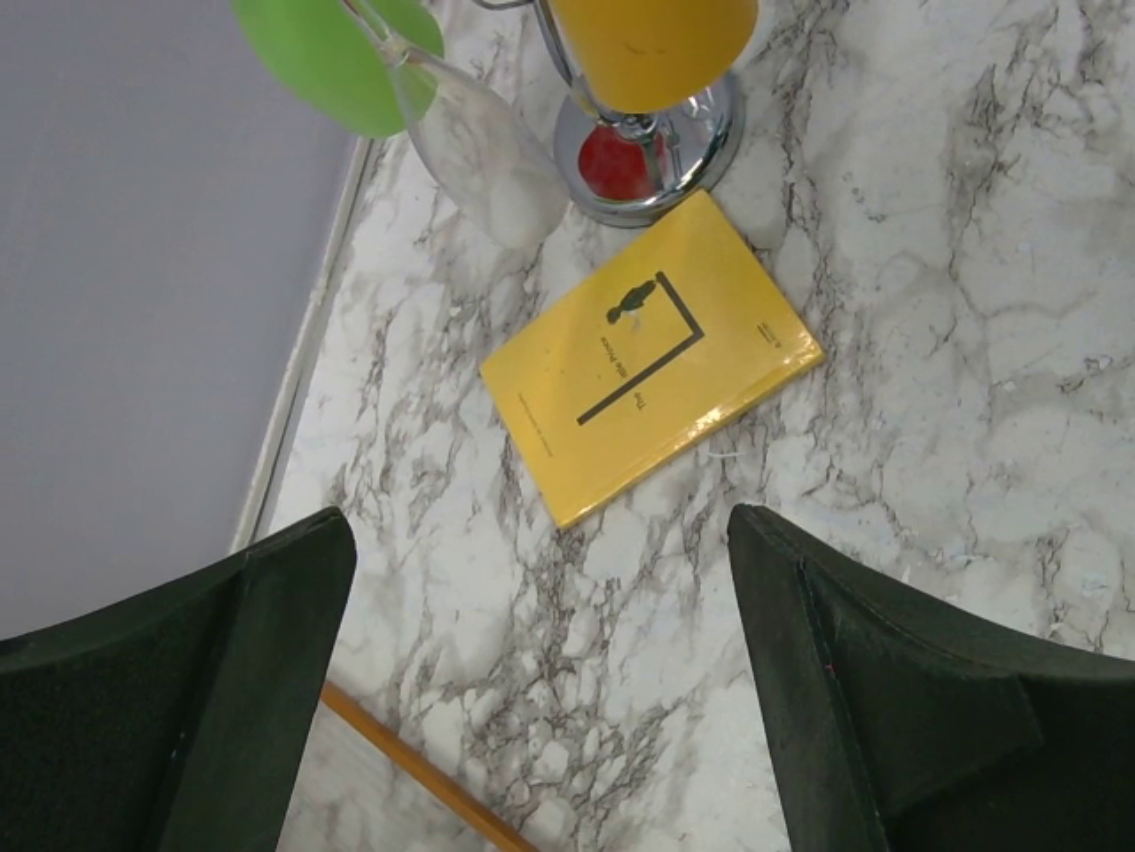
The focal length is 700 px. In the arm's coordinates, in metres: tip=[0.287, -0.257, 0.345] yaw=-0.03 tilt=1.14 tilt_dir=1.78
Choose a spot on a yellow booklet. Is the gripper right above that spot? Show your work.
Yellow booklet: pixel (648, 355)
Where the gripper would land: (799, 557)
Offset right in the image: about -0.088 m
Offset up in the image: about 0.140 m
Image right, in the arm's axes = (cos(yaw), sin(yaw)) = (cos(-0.03), sin(-0.03)) = (1.000, -0.030)
Image up, in the arm's axes = (-sin(yaw), cos(yaw)) = (0.030, 1.000)
Move = offset right * image right + offset up * image up = -0.088 * (1.000, -0.030) + 0.140 * (0.030, 1.000) = (-0.084, 0.143) m
Target = tip + move = (0.287, -0.257) + (-0.084, 0.143) = (0.203, -0.114) m
Length of the move = sqrt((-0.084)^2 + 0.143^2) = 0.166 m
Lined up (within 0.02 m)? 0.166 >= 0.02, so no
